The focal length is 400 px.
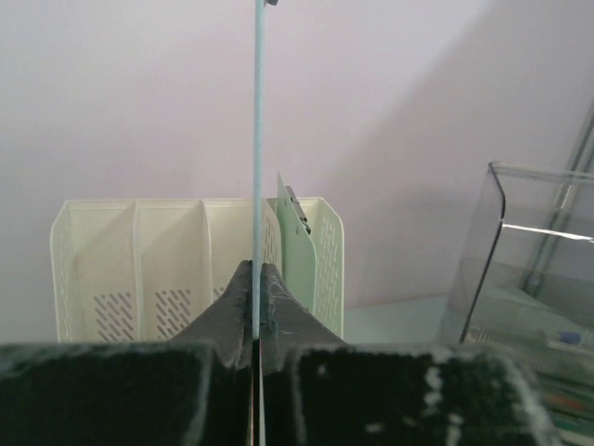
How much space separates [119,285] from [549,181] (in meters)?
0.59

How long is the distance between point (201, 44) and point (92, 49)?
134 mm

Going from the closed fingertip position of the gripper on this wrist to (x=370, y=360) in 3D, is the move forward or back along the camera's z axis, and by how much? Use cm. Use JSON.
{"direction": "back", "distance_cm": 11.4}

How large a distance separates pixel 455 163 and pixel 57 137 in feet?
2.13

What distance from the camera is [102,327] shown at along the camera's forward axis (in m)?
0.53

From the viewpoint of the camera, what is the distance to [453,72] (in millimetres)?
665

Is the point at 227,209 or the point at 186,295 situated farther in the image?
the point at 186,295

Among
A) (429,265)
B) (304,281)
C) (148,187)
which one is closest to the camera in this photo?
(304,281)

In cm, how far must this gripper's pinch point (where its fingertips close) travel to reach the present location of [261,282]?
2.8

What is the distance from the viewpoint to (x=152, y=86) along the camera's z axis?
504 millimetres

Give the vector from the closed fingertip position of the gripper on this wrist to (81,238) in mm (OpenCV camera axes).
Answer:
(-252, 0, 320)

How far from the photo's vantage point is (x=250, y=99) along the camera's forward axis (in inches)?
22.03

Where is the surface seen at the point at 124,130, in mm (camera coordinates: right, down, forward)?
(-229, -123, 513)

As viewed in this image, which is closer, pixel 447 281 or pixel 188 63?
pixel 188 63

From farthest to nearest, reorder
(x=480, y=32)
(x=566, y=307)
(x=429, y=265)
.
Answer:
(x=429, y=265) > (x=480, y=32) > (x=566, y=307)

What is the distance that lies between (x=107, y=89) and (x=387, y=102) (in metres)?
0.41

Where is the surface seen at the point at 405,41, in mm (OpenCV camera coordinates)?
(161, -273, 612)

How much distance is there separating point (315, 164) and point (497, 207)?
267mm

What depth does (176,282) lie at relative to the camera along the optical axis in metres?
0.54

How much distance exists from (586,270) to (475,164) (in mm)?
339

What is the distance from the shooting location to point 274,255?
0.48 meters

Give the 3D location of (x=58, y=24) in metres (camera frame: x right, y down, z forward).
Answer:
(-0.277, -0.230, 0.439)

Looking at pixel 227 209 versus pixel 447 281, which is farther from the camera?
pixel 447 281

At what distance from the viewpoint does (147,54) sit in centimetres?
48.7

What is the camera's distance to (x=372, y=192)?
27.83 inches

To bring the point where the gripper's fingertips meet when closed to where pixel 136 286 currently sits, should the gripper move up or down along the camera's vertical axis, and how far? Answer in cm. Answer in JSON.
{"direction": "down", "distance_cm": 6.2}

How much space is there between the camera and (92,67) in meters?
0.47
